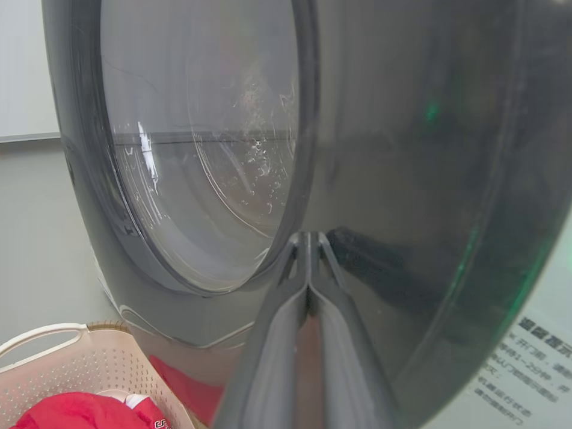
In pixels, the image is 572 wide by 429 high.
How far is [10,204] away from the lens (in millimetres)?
749

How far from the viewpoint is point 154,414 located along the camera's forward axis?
36.6 cm

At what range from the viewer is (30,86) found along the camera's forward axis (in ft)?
2.850

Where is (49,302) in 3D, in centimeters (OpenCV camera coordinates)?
(-44.7, 16.6, 56.0)

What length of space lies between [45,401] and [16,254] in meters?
0.416

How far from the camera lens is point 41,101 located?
909 millimetres

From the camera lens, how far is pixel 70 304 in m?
0.569

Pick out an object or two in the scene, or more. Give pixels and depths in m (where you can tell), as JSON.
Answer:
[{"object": "basket", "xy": [32, 340], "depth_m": 0.356}, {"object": "clothes", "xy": [86, 413], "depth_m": 0.351}, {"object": "printed label", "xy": [538, 365]}]

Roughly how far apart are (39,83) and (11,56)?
9.4 centimetres

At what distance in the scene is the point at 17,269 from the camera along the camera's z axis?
0.598 metres

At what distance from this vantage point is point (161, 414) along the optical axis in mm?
370

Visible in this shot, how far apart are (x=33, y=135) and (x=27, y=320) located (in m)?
0.710

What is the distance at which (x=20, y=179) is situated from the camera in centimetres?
84.6

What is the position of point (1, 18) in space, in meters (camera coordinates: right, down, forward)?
(-0.746, -0.514, 0.744)

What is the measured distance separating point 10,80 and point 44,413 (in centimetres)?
93.0
